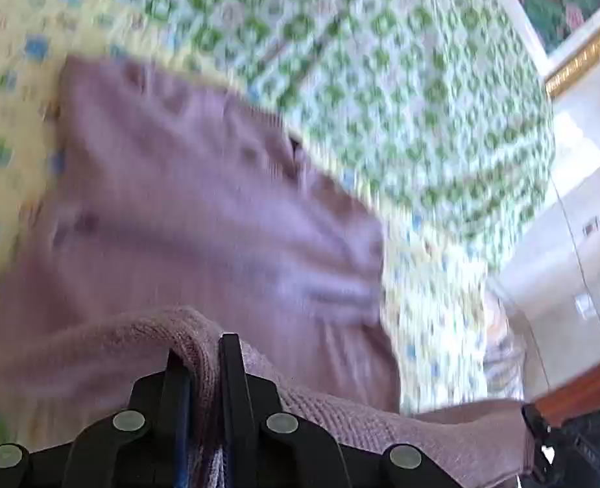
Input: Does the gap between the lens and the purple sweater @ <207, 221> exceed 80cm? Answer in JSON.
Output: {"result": false}
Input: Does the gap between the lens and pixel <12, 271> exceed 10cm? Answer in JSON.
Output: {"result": true}
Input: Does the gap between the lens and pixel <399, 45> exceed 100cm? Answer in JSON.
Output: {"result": false}
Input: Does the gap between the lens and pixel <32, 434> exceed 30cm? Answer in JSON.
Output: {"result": false}
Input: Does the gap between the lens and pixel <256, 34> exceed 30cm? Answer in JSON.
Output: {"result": true}
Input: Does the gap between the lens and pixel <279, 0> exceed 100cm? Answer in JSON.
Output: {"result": false}
